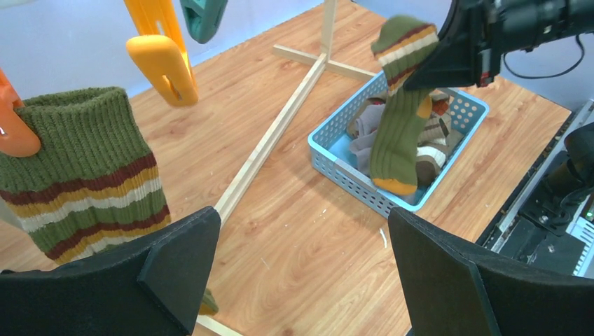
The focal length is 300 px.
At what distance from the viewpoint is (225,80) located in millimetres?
708

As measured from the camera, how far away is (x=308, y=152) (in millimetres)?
591

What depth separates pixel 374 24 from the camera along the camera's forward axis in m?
0.858

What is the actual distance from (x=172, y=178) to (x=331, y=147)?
30.3 centimetres

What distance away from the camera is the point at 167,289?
96 millimetres

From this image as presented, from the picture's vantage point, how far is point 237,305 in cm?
43.4

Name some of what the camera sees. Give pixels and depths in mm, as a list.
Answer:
- blue basket [337,169]: 495 mm

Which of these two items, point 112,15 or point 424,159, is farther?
point 112,15

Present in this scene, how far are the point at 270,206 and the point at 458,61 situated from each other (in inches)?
13.79

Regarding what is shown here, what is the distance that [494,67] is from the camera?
0.330m

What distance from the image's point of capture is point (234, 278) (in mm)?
454

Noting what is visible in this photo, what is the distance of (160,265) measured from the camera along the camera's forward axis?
0.301 ft

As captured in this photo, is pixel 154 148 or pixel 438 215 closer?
pixel 438 215

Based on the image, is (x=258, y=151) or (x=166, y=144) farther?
(x=166, y=144)

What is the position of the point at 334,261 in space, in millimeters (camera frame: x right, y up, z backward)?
(50, -141, -473)

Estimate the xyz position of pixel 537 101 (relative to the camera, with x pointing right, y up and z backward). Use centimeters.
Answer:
(54.3, 16.0, -68.9)

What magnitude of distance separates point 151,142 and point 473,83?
22.13 inches

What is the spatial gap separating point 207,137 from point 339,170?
28.4cm
